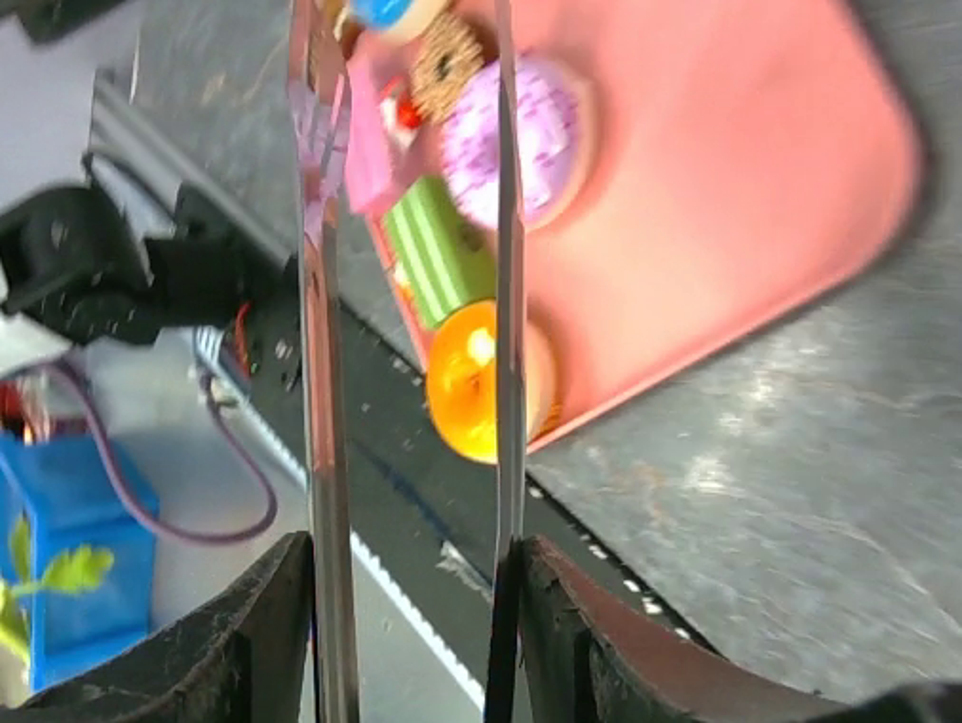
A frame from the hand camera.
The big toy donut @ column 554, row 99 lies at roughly 0.28 meters from the camera.
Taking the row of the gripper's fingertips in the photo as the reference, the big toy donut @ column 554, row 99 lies above it.
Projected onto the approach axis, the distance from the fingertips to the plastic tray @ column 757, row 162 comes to 0.16 meters.
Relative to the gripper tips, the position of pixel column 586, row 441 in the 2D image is higher.
